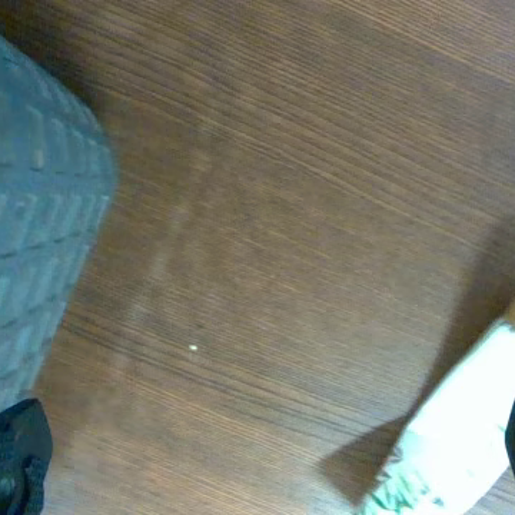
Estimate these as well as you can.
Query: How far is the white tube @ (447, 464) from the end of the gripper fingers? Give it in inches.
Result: About 9.6 inches.
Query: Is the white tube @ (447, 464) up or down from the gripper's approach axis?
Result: Down.
